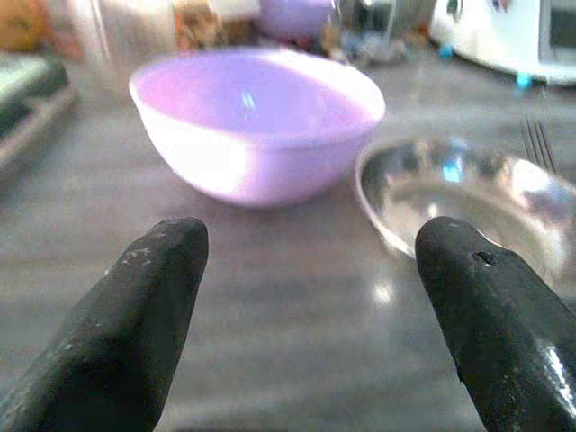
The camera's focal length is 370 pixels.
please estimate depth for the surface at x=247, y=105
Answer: The distance between the camera and the surface at x=247, y=105 comes out to 25.4 cm.
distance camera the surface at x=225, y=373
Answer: From where the picture was taken, the surface at x=225, y=373 is about 13.8 cm away.
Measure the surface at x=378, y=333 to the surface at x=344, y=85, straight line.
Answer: The segment joining the surface at x=378, y=333 and the surface at x=344, y=85 has a length of 15.6 cm.
